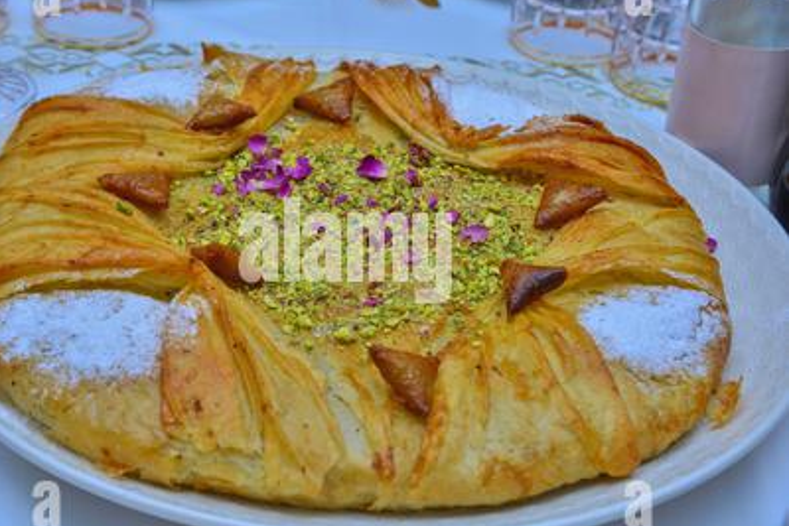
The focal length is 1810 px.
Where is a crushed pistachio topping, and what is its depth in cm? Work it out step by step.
Pixel: (363, 192)
Edge pixels: (170, 211), (545, 243)
Size in the image = √((545 − 170)² + (243 − 211)²) = 376 px
Physical size ≈ 19.0 cm
Depth = focal length × physical size ÷ size in the image = 1810 × 19.0 ÷ 376 = 91.5 cm
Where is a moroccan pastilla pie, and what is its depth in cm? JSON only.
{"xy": [350, 347], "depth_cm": 81.5}
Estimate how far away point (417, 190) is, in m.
0.936
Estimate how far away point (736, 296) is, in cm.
90.3
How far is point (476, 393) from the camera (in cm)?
77.6
